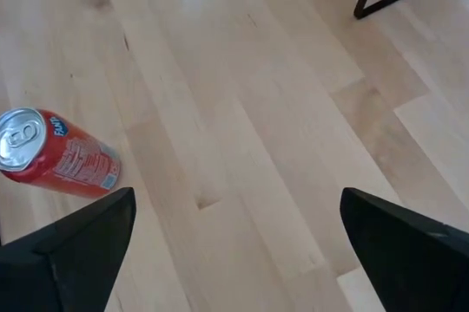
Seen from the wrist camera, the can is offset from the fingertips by 0.15 m to the left.
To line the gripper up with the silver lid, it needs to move 0.17 m to the left.
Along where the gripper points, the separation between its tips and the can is 0.11 m.
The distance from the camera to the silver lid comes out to 0.23 m.
